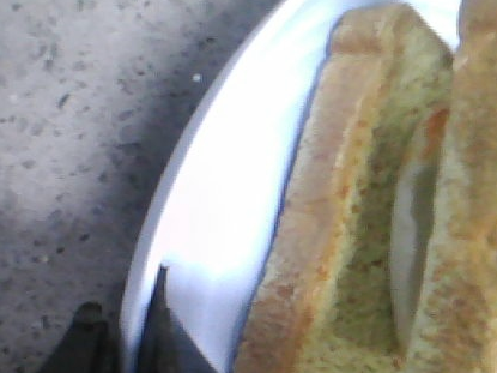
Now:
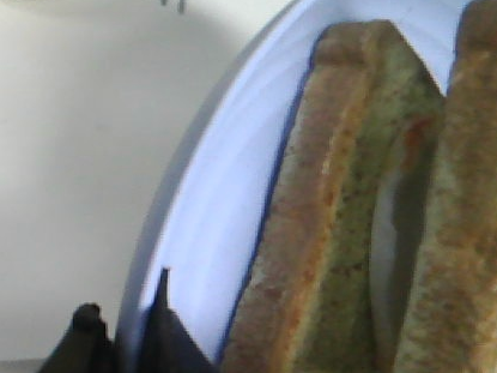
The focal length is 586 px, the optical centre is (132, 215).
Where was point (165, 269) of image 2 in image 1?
moved
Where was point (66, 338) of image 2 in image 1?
on the gripper
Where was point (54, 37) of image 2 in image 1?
out of view
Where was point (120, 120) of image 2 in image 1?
out of view
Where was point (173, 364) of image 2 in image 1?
on the gripper
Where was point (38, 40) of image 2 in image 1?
out of view
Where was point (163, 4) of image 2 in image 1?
out of view
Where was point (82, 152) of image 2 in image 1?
out of view
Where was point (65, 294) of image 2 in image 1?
out of view
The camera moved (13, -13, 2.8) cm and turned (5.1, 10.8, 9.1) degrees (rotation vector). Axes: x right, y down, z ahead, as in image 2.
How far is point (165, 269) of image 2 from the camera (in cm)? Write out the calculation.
Match in image 1: it moved, so can't triangulate
Depth by eye ≈ 11.4 cm
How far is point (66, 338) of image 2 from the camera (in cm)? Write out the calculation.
Match in image 1: it moves with the camera, so can't triangulate
Depth by eye ≈ 10.5 cm
